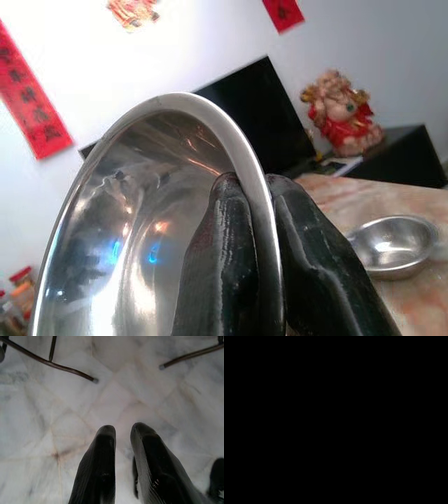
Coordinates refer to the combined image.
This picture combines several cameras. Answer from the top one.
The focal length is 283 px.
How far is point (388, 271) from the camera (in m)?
0.353
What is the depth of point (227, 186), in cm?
7.8
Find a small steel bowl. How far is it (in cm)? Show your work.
Position in the image: (389, 245)
Endpoints: (382, 218), (415, 272)
Span in pixels = √((415 - 382)² + (272 - 218)²) = 63 px
True span ≈ 8.6 cm
Distance from the camera = focal length × true span / span in pixels = 283 × 8.6 / 63 = 38.6 cm
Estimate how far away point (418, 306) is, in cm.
31.3
